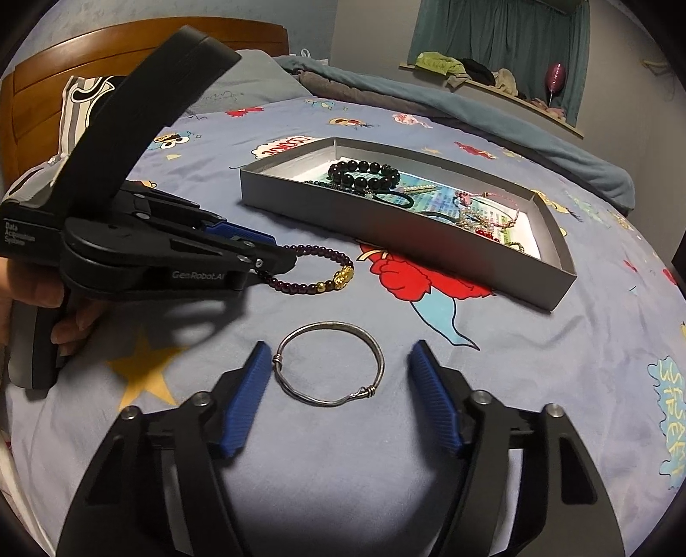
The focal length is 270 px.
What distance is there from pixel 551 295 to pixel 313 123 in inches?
24.36

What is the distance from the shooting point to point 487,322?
0.465ft

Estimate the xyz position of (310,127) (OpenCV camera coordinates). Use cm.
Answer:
(-7.3, -34.1, 52.6)

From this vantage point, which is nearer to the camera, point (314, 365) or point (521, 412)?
point (521, 412)

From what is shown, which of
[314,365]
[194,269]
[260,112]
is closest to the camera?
[194,269]

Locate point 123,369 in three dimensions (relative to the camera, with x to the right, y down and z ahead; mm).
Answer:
(-111, 46, 94)

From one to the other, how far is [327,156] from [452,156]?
30.0 cm

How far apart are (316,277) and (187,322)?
0.081 metres

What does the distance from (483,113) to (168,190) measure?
112.1 cm

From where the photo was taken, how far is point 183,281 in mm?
84

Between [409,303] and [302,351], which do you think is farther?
[409,303]

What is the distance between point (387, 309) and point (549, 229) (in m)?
0.205

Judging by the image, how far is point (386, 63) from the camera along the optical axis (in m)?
1.676

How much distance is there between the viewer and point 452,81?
1.527 m

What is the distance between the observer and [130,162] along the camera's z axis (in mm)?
64

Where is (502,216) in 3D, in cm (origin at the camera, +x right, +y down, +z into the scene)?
(18.9, -7.4, 26.7)

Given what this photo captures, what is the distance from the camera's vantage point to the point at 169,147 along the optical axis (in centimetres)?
37.6

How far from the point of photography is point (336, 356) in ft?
0.389

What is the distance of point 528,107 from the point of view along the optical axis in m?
1.378

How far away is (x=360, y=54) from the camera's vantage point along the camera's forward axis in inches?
66.71

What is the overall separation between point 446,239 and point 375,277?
0.055 metres

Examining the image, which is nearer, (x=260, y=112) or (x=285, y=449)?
(x=285, y=449)

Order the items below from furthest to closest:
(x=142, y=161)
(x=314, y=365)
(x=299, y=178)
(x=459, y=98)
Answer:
1. (x=459, y=98)
2. (x=142, y=161)
3. (x=299, y=178)
4. (x=314, y=365)
